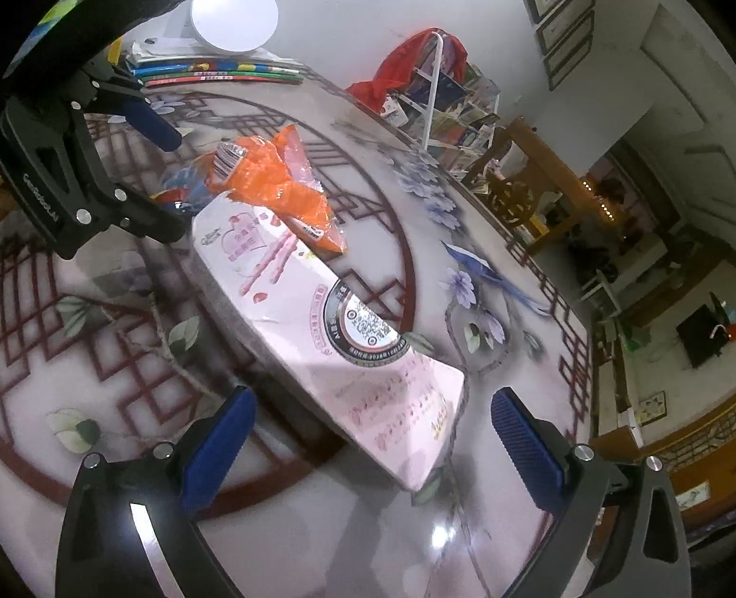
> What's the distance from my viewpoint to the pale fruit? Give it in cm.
I can't answer that: there isn't a pale fruit in the photo.
> At which pixel can you see the orange wrapper, and how far away, in cm?
(282, 189), 16.4 cm
